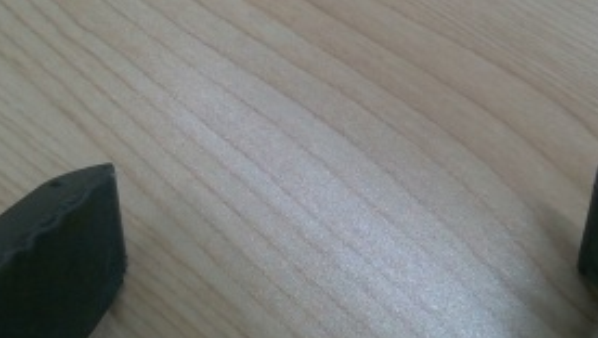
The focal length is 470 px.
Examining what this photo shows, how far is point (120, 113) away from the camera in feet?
0.372

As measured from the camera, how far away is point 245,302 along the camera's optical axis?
0.095 metres

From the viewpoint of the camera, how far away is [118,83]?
0.385 feet

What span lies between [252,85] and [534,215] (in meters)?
0.071

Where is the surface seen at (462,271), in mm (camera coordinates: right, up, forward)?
(34, -21, 96)

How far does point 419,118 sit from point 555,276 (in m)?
0.045

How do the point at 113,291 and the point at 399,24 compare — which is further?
the point at 399,24

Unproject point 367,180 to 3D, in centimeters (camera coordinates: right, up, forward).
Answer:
(1.5, -0.3, 10.5)

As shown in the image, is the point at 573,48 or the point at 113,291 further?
the point at 573,48

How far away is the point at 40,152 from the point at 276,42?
0.062 metres

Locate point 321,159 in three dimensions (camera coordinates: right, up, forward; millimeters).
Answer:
(5, 2, 108)

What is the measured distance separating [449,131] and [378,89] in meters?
0.020

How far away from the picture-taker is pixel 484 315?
0.305 ft

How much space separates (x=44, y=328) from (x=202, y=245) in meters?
0.038

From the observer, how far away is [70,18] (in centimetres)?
12.6

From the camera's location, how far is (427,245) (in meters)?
0.099

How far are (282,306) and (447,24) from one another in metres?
0.083

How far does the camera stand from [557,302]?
0.093 meters

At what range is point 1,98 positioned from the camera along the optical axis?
116 millimetres

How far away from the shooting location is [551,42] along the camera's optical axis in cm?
12.0

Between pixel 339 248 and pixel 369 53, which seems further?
pixel 369 53
